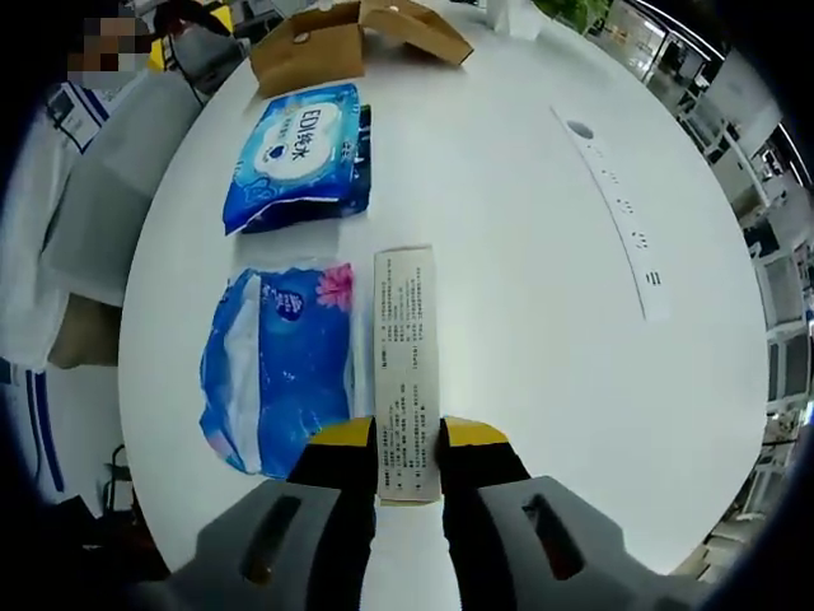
Query: I'm about to grab the slim white box. How wide is it (centimeters)? Tell me briefly.
Result: 2.7 cm or so.
Query: Tell me the distance from the camera to the blue pack. [centimeters] Tell me briefly.
Result: 11.4 cm.
